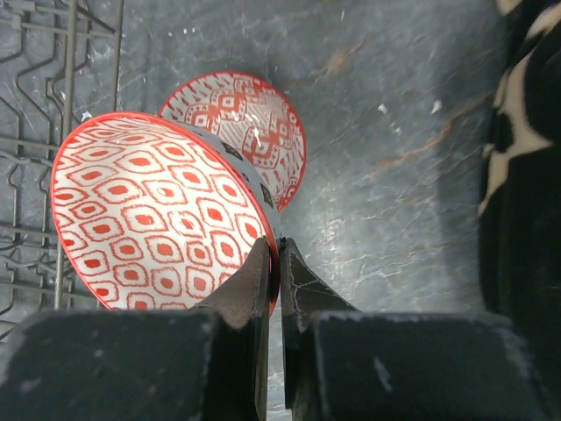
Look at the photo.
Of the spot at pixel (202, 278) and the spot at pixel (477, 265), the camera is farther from the spot at pixel (477, 265).
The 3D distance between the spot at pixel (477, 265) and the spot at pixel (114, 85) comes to 0.373 m.
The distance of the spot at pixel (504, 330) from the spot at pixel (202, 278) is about 0.168 m.
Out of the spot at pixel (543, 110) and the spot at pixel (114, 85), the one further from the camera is the spot at pixel (114, 85).
